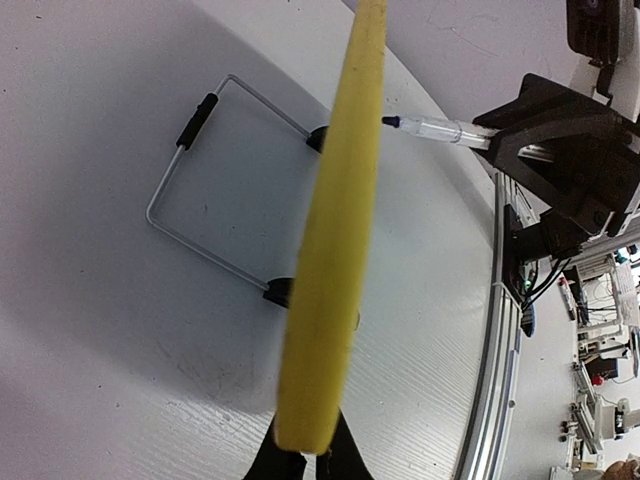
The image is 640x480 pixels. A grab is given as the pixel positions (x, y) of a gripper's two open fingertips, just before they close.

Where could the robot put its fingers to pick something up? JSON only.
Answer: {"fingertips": [[174, 118], [210, 138]]}

